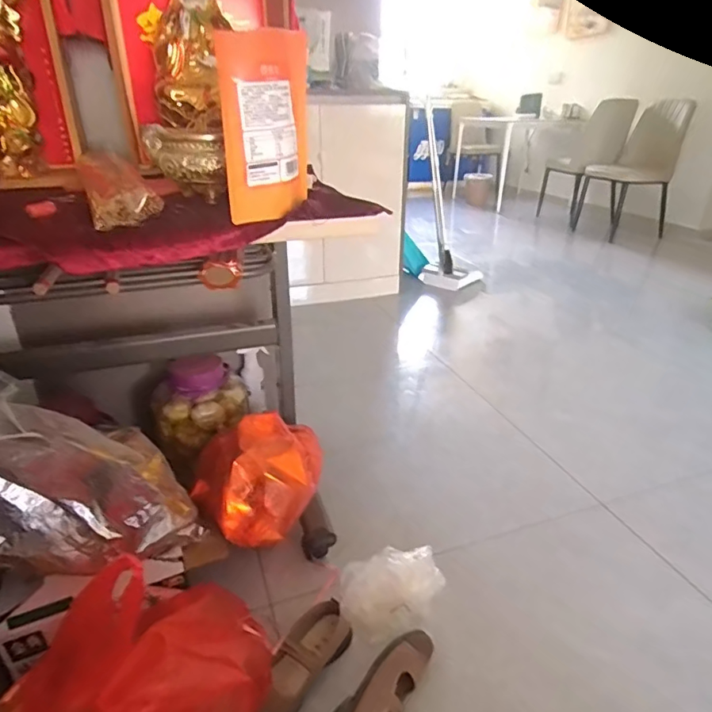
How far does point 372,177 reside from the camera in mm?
2200

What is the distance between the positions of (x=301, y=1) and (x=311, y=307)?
121.3 cm

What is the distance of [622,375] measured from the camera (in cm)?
203.0

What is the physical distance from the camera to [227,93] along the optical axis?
56.5 centimetres

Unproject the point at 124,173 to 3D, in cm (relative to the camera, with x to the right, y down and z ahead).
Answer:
(-32.0, -25.3, 71.0)

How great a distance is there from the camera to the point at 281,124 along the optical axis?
2.052ft

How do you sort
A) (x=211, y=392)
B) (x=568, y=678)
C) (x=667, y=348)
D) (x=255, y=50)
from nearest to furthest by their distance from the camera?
(x=255, y=50)
(x=568, y=678)
(x=211, y=392)
(x=667, y=348)

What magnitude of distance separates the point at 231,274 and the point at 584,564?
827 millimetres

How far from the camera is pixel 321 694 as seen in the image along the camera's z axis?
2.889ft

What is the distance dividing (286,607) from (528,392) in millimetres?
1155

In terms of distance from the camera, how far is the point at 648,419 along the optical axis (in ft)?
5.308

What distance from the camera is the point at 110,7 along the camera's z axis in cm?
85.8

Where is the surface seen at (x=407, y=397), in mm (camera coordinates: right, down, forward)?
(164, 132, 1625)

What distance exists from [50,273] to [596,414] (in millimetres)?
1529

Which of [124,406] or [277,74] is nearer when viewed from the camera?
[277,74]

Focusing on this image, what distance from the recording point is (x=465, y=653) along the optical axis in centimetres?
89.6

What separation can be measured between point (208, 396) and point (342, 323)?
1304mm

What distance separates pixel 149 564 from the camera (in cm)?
85.4

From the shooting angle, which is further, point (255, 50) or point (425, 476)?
point (425, 476)

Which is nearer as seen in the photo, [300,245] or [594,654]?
[594,654]

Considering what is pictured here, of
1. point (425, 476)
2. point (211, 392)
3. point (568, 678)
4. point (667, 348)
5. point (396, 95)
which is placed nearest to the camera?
point (568, 678)

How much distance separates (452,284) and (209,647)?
2.059 m

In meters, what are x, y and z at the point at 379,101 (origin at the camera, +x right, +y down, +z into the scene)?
(0.095, -1.037, 2.093)
